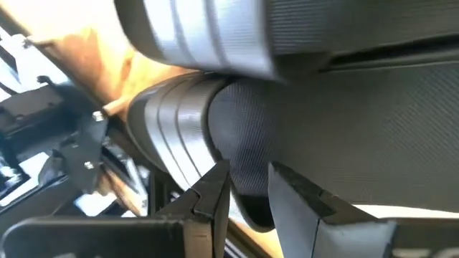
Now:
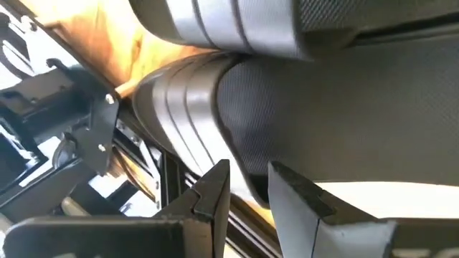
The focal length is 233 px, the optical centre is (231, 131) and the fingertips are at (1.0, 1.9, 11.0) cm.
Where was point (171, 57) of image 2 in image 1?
[161, 76]
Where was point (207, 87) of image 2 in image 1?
[199, 105]
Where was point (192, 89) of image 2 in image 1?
[184, 107]
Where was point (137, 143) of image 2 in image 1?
[124, 161]
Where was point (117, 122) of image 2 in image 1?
[104, 140]
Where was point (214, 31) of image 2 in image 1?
[196, 53]
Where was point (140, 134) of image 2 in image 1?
[128, 152]
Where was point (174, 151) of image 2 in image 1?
[164, 168]
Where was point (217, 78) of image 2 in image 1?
[209, 97]
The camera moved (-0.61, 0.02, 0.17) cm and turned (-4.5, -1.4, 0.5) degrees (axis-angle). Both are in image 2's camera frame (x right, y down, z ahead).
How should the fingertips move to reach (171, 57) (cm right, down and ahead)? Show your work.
In image 1: (161, 76)
Lens distortion: small
With the camera's turn undone = (161, 76) rotated by (4.5, 1.4, -0.5) degrees = (165, 57)
Parallax in x = 165 − 171 = -6 px, too small to triangulate
Depth ≈ 19.0 cm
Right of the camera = (x − centre x) × depth ÷ focal length = (171 − 231) × 19.0 ÷ 233 = -4.9 cm
Down from the camera = (y − centre y) × depth ÷ focal length = (57 − 131) × 19.0 ÷ 233 = -6.0 cm
From the fingertips = (right, down, depth) − fingertips = (-4.9, -6.0, 19.0) − (1.0, 1.9, 11.0) = (-5.9, -7.9, 8.0) cm
Between the fingers? no
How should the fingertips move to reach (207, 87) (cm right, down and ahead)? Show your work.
In image 1: (199, 105)
Lens distortion: small
With the camera's turn undone = (199, 105) rotated by (4.5, 1.4, -0.5) degrees = (204, 87)
Parallax in x = 204 − 207 = -3 px, too small to triangulate
Depth ≈ 11.4 cm
Right of the camera = (x − centre x) × depth ÷ focal length = (207 − 231) × 11.4 ÷ 233 = -1.2 cm
Down from the camera = (y − centre y) × depth ÷ focal length = (87 − 131) × 11.4 ÷ 233 = -2.2 cm
From the fingertips = (right, down, depth) − fingertips = (-1.2, -2.2, 11.4) − (1.0, 1.9, 11.0) = (-2.2, -4.1, 0.4) cm
Between the fingers? no
